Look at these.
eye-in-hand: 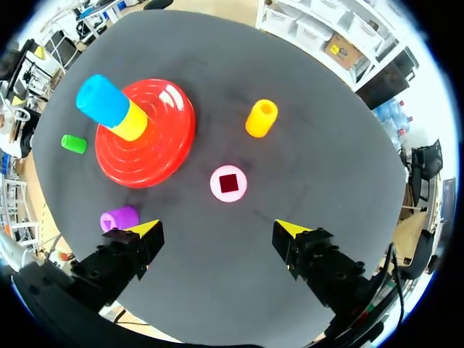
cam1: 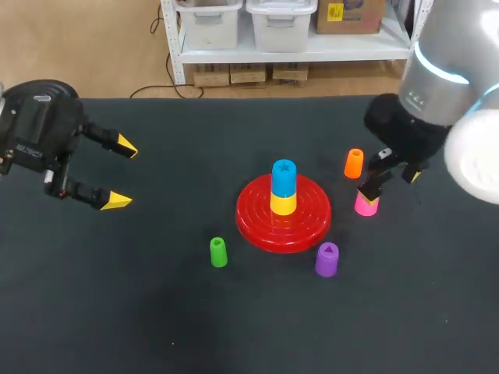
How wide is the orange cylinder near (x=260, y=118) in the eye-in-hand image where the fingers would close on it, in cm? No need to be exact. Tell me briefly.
Around 3 centimetres, I'd say.
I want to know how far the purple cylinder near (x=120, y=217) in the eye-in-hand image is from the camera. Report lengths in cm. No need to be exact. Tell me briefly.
The camera is 15 centimetres from the purple cylinder near (x=120, y=217) in the eye-in-hand image.
